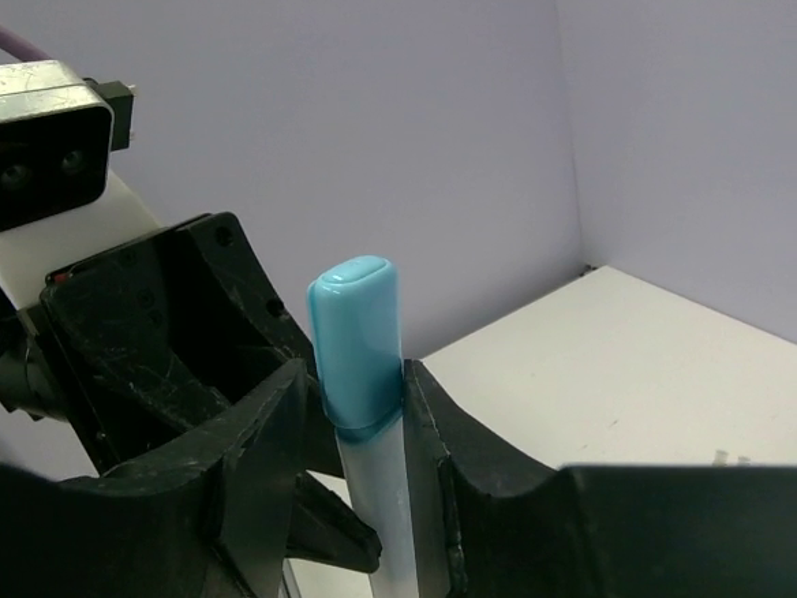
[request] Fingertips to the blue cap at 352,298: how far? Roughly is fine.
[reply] ~0.03 m
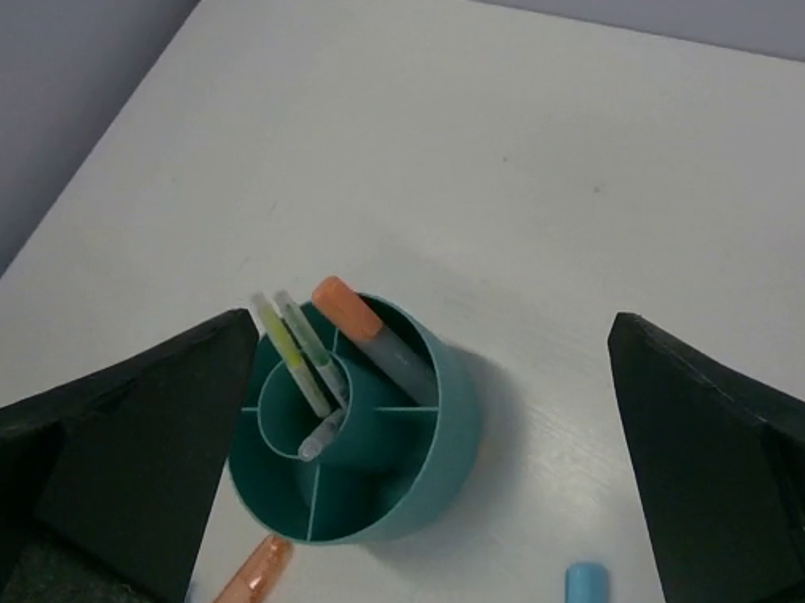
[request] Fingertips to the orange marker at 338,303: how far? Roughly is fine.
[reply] ~0.23 m
